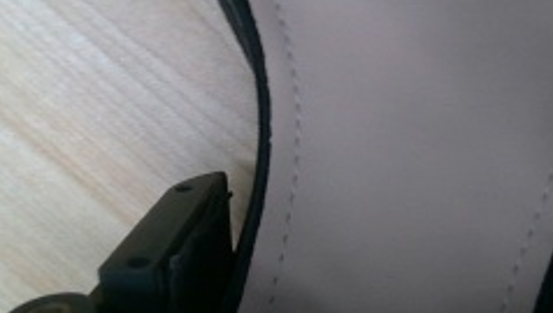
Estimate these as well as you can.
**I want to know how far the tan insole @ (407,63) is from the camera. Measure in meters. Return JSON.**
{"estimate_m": 0.077}

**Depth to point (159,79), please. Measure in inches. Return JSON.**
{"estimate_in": 4.1}

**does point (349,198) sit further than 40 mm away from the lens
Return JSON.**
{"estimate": true}

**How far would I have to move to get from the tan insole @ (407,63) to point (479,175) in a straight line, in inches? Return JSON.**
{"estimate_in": 0.8}

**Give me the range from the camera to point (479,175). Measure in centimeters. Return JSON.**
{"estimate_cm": 7.3}

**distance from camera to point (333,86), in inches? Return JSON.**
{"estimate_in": 3.1}

